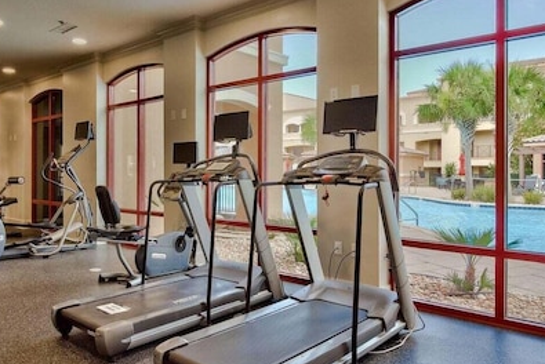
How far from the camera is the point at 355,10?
4620mm

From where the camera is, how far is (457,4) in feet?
14.5

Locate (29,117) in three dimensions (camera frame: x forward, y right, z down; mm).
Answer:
(9719, -5534, -1460)

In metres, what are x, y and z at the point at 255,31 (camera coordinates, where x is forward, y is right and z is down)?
(5.64, -0.22, -1.91)

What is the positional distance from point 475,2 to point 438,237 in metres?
2.22

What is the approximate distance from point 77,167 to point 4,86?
13.2 feet

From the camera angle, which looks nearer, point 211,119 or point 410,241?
point 410,241

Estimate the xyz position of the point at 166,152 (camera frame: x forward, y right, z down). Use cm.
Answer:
(661, -159, -45)

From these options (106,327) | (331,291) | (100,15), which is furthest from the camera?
(100,15)

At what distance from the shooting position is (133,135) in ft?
25.4

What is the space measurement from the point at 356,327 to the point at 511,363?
1259 millimetres

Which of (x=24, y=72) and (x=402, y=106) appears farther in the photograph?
(x=24, y=72)

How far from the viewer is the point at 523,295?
421cm

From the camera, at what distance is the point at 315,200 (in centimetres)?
532

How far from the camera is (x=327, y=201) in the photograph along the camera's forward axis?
4857 millimetres

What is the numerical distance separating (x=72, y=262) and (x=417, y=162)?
4.70m

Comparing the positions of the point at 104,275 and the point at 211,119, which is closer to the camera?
the point at 104,275

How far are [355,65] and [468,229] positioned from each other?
1.89 m

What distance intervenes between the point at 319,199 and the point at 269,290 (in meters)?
1.11

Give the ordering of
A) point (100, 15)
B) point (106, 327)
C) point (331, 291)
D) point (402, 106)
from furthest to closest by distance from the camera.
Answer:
point (100, 15) > point (402, 106) > point (331, 291) > point (106, 327)

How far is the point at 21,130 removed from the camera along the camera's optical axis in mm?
9939

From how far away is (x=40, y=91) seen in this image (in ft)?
30.7

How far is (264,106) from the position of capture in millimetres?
5823
